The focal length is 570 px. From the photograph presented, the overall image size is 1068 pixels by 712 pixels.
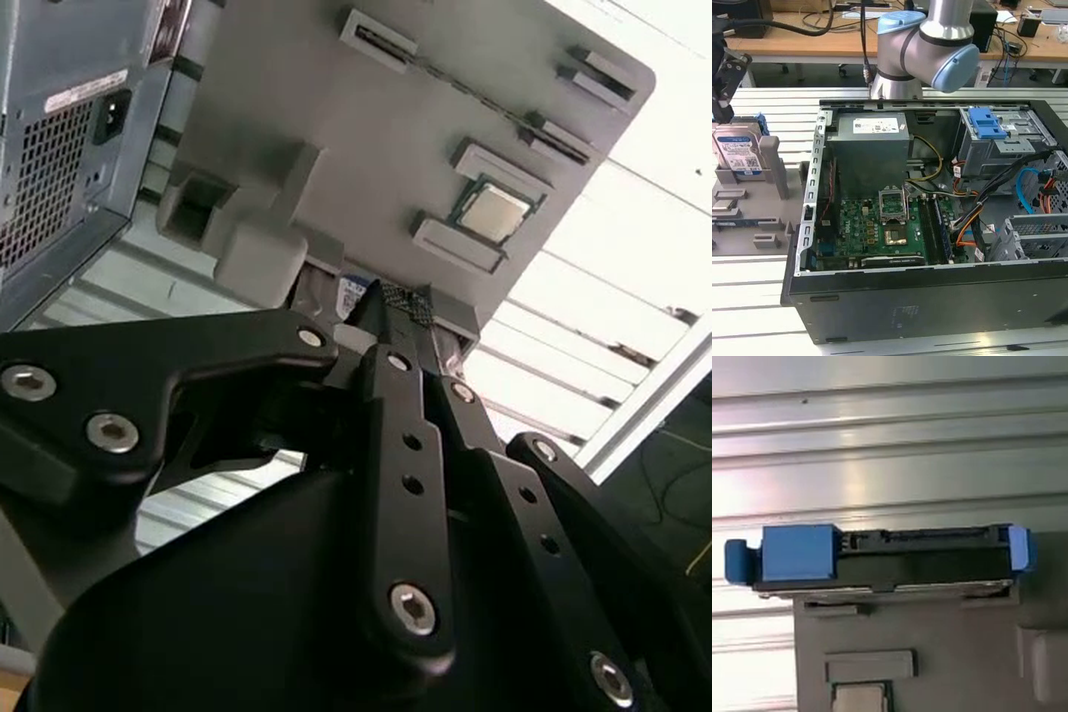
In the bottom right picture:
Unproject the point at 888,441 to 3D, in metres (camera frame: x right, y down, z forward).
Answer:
(0.000, -0.060, 0.390)

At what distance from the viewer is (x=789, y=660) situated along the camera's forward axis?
377 millimetres

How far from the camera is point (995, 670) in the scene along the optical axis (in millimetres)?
352

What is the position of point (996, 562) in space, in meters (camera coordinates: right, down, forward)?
(0.041, 0.011, 0.215)

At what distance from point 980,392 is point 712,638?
0.238m

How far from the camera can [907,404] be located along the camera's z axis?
39.2 cm

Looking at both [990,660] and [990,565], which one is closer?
[990,565]

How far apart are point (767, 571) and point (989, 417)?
0.218 m

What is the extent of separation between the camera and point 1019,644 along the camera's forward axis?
352 millimetres

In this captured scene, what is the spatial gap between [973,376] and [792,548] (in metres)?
0.221

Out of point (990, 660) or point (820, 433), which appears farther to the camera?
point (820, 433)

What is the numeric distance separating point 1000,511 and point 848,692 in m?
0.152

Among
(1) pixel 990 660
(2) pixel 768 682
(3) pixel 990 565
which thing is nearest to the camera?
(3) pixel 990 565

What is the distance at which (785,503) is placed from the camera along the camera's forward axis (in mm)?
392

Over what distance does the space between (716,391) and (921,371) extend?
0.448ft

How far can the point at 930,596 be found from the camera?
1.183 ft

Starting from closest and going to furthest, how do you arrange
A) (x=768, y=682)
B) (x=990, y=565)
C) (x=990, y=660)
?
(x=990, y=565) < (x=990, y=660) < (x=768, y=682)

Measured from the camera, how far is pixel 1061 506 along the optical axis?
36.9 cm

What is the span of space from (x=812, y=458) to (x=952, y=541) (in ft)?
0.647

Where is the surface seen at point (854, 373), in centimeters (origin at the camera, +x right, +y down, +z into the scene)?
(-2.2, -10.5, 39.9)

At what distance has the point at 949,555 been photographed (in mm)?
218

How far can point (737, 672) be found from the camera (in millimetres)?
380

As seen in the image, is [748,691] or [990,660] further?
[748,691]
